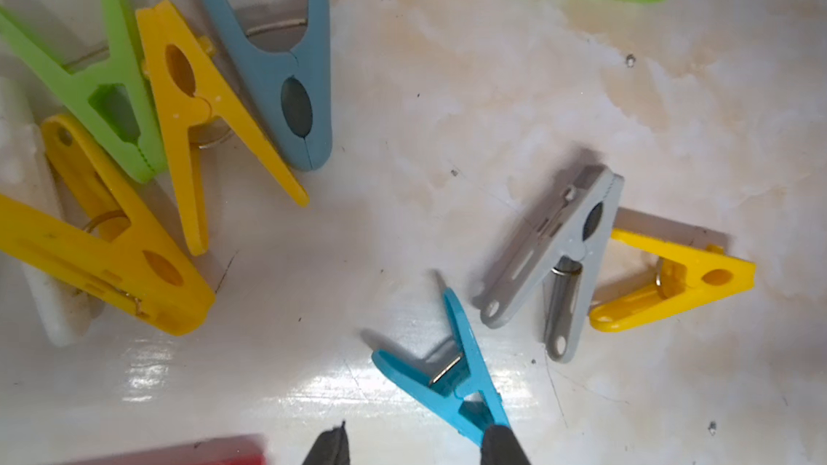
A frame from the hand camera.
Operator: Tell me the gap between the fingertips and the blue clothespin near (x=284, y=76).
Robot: 8.3 cm
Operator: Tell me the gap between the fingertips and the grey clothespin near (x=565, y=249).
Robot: 7.3 cm
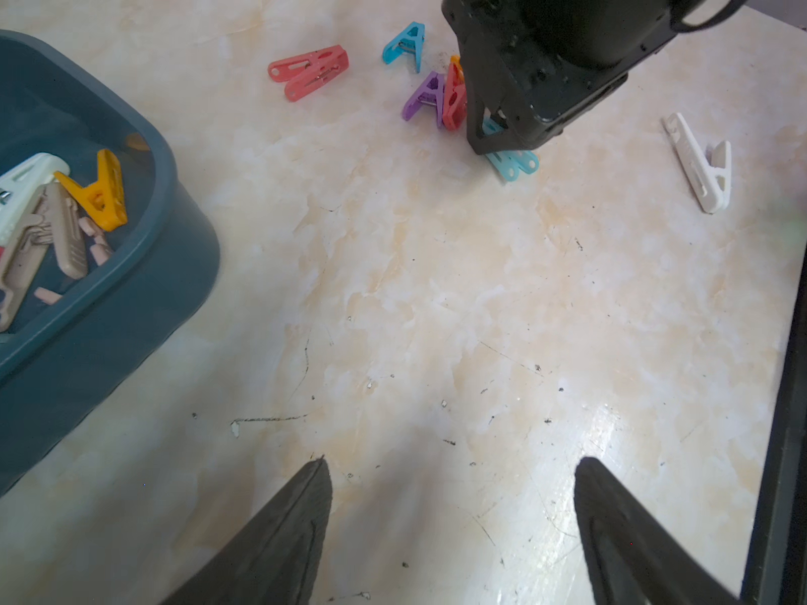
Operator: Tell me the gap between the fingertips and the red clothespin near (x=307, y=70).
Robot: 26.5 cm
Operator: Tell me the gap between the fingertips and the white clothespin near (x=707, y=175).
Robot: 26.0 cm
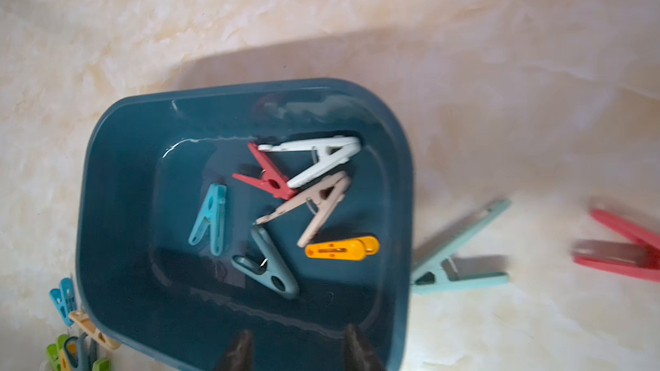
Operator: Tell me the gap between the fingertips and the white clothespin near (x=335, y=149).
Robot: 13.4 cm
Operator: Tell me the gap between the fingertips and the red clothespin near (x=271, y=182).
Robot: 13.3 cm
